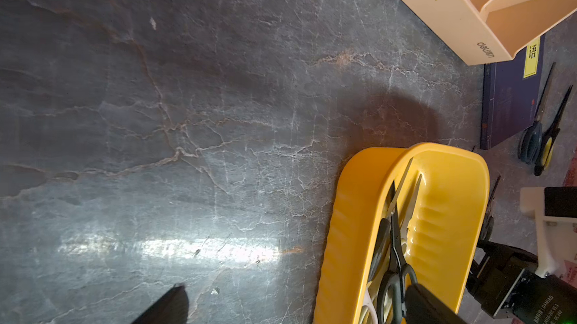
Prompt: Report fingertip-to-box @ (339, 247) range. Give it in cm. Number only.
Response: 11.1

